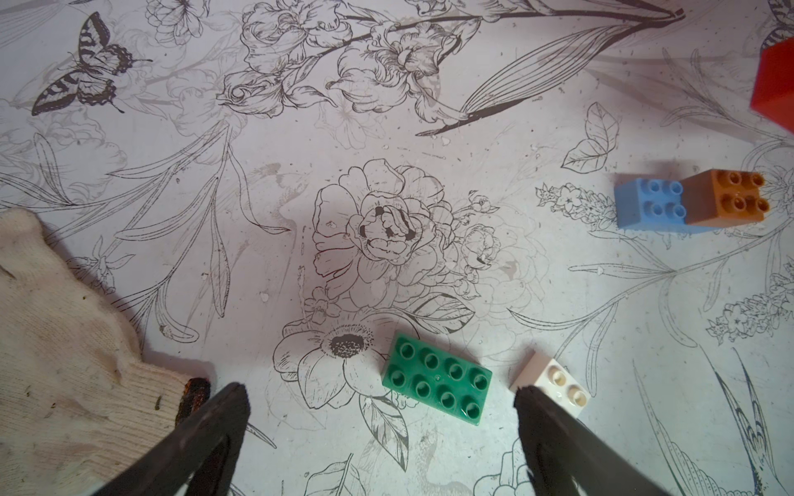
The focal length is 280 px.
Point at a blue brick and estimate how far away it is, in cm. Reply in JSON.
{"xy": [649, 205], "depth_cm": 19.9}
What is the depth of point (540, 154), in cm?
22.4
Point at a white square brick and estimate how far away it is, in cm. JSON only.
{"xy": [544, 374], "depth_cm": 17.7}
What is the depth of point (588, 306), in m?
0.20
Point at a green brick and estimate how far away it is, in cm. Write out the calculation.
Position in the image: (448, 383)
Endpoints: (389, 358), (485, 398)
Size in pixels = √((485 − 389)² + (398 − 358)²) = 104 px
Physical size ≈ 6.4 cm
Depth = focal length × physical size ÷ size in pixels = 280 × 6.4 ÷ 104 = 17.2 cm
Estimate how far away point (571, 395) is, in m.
0.17
